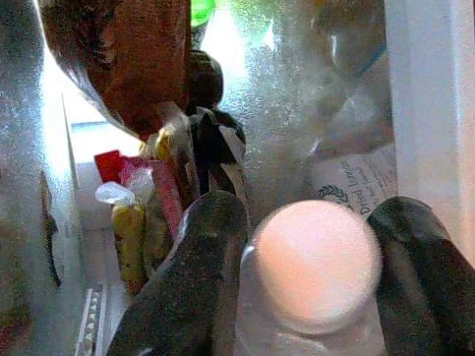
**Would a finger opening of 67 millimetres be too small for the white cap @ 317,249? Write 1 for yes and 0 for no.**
0

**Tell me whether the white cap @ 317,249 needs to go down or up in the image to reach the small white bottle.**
down

